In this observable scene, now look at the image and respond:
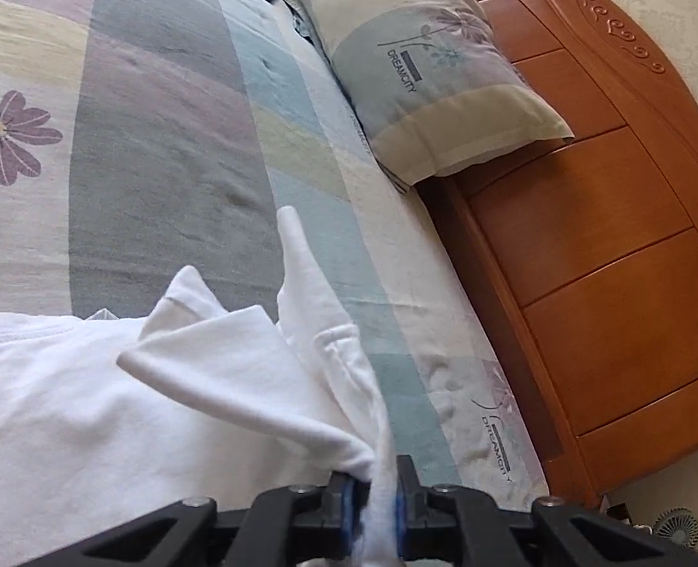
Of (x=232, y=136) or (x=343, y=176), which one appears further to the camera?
(x=343, y=176)

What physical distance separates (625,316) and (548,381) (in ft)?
0.614

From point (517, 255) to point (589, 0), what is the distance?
0.755 metres

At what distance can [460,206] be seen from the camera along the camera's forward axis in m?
0.936

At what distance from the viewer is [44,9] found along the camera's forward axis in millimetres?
352

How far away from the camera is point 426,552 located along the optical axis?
3.57 inches

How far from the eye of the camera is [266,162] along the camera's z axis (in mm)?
545

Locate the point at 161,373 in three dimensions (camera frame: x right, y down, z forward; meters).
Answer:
(-0.053, 0.024, 0.127)

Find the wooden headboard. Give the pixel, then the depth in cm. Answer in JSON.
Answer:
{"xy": [641, 239], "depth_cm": 78.3}

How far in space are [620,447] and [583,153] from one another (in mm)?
573

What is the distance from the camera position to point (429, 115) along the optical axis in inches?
31.91

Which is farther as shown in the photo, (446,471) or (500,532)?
(446,471)

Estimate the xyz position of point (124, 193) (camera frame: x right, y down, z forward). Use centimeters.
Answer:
(-17.5, -7.4, 34.4)

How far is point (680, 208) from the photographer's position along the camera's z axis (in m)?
0.768

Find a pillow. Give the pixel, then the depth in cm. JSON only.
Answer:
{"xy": [433, 64], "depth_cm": 80.5}

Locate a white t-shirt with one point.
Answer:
(75, 406)

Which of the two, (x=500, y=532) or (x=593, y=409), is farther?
(x=593, y=409)

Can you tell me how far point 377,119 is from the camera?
0.853 m

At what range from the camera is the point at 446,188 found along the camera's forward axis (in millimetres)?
952

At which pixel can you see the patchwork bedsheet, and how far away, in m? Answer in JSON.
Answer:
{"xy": [154, 127], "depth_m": 0.409}

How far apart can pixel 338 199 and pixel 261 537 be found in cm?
59.3
